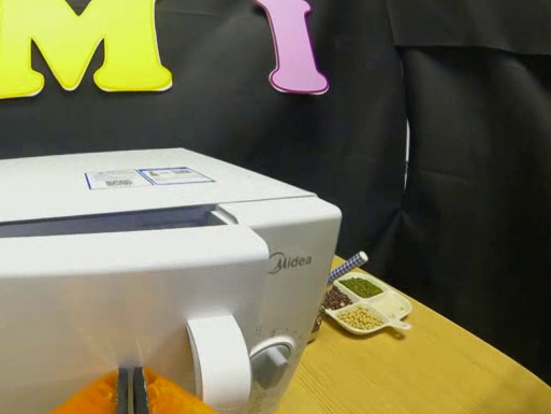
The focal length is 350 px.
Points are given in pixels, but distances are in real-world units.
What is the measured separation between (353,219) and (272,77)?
1.411 ft

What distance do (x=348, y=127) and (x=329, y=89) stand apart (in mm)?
111

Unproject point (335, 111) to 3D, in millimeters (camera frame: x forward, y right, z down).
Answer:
(804, 160, -254)

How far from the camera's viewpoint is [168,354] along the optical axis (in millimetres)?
134

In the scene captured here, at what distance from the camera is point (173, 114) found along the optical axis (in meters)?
0.59

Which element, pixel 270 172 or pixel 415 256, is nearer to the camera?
pixel 270 172

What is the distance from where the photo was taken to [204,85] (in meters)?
0.62

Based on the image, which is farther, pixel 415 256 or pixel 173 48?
pixel 415 256

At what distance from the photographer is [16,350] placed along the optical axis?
96 millimetres

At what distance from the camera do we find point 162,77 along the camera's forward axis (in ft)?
1.86

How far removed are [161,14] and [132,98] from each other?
0.684 ft

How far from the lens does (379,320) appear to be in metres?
0.45

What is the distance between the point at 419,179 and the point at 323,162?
11.41 inches

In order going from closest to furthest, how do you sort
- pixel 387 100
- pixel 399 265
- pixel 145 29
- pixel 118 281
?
pixel 118 281 → pixel 145 29 → pixel 387 100 → pixel 399 265

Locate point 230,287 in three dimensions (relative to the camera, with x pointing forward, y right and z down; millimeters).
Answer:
(138, -17, 38)

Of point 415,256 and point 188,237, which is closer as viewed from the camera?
point 188,237

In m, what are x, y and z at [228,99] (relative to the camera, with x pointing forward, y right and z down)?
(0.655, -0.082, -0.242)

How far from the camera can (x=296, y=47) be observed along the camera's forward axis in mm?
728

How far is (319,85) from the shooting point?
0.78 metres

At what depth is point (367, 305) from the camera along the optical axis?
484mm

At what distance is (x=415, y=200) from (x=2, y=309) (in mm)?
944

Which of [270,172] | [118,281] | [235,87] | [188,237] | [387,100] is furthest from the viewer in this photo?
[387,100]

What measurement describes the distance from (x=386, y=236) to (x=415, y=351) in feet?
1.84
